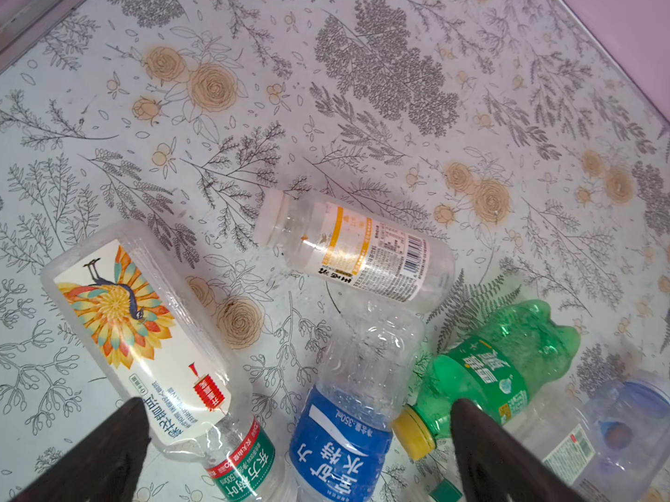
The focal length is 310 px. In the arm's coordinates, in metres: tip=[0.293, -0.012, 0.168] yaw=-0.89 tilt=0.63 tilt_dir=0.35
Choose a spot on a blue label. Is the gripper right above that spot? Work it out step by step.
Blue label: at (336, 448)
Where the gripper would land: (252, 331)
Gap right in the picture ≈ 0.049 m
Gap up in the picture ≈ -0.060 m
Picture right, in the arm's axes = (cos(yaw), sin(yaw)) = (cos(-0.89), sin(-0.89)) = (0.629, -0.777)
Picture up, in the arm's axes = (-sin(yaw), cos(yaw)) = (0.777, 0.629)
Move = gap right × picture right + gap up × picture up = 0.049 × (0.629, -0.777) + (-0.060) × (0.777, 0.629) = (-0.016, -0.076) m
New position = tip + move = (0.293, -0.012) + (-0.016, -0.076) = (0.277, -0.088) m
Distance to move = √((-0.016)² + (-0.076)²) = 0.078 m
Lined up (within 0.02 m)? 0.078 ≥ 0.02, so no
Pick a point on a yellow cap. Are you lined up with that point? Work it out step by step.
Yellow cap: at (411, 431)
Where the gripper would land: (252, 331)
Gap right in the picture ≈ 0.113 m
Gap up in the picture ≈ -0.065 m
Picture right, in the arm's axes = (cos(yaw), sin(yaw)) = (cos(-0.89), sin(-0.89)) = (0.629, -0.777)
Picture up, in the arm's axes = (-sin(yaw), cos(yaw)) = (0.777, 0.629)
Move = gap right × picture right + gap up × picture up = 0.113 × (0.629, -0.777) + (-0.065) × (0.777, 0.629) = (0.021, -0.129) m
New position = tip + move = (0.293, -0.012) + (0.021, -0.129) = (0.314, -0.141) m
Distance to move = √(0.021² + (-0.129)²) = 0.131 m
Lined up (within 0.02 m)? 0.131 ≥ 0.02, so no
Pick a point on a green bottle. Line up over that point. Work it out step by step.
Green bottle: at (519, 352)
Where the gripper would land: (252, 331)
Gap right in the picture ≈ 0.196 m
Gap up in the picture ≈ -0.014 m
Picture right, in the arm's axes = (cos(yaw), sin(yaw)) = (cos(-0.89), sin(-0.89)) = (0.629, -0.777)
Picture up, in the arm's axes = (-sin(yaw), cos(yaw)) = (0.777, 0.629)
Move = gap right × picture right + gap up × picture up = 0.196 × (0.629, -0.777) + (-0.014) × (0.777, 0.629) = (0.112, -0.161) m
New position = tip + move = (0.293, -0.012) + (0.112, -0.161) = (0.405, -0.173) m
Distance to move = √(0.112² + (-0.161)²) = 0.196 m
Already lined up (within 0.02 m)? 0.196 ≥ 0.02, so no
